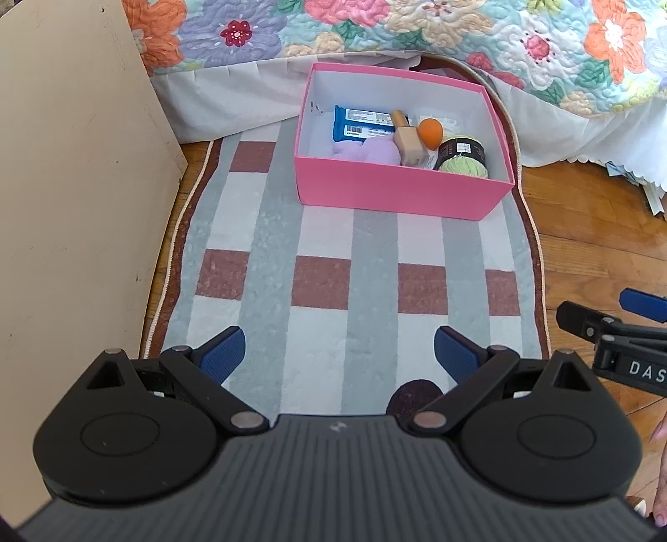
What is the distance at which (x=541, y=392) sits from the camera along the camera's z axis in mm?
61

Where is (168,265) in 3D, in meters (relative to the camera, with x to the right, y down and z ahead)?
(-0.235, 0.015, 0.396)

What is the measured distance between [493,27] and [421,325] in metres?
0.431

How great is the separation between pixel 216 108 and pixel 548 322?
2.042 ft

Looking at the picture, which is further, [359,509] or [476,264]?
[476,264]

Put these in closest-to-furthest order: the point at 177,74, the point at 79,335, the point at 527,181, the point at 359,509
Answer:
the point at 359,509 < the point at 79,335 < the point at 177,74 < the point at 527,181

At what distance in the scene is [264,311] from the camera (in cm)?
37.7

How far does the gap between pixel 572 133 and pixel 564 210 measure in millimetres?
154

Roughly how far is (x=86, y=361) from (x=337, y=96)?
0.521m

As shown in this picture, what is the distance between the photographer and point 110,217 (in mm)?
283

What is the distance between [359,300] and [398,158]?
0.713 feet

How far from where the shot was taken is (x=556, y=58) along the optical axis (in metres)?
0.298

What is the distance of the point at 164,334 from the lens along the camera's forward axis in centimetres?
35.5

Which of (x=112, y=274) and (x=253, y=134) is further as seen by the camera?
(x=253, y=134)

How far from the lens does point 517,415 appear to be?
55mm

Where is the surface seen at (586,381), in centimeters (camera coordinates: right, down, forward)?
(7.1, 3.5, 6.1)

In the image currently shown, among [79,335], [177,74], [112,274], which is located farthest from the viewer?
[177,74]

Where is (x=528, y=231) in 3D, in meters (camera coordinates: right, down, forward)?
(0.321, -0.040, 0.445)

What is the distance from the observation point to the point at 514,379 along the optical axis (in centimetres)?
7.9

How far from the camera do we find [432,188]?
37.5 centimetres

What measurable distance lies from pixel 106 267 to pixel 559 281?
63.9 centimetres

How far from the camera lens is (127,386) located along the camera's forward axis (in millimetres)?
63

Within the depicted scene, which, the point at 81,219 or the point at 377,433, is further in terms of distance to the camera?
the point at 81,219
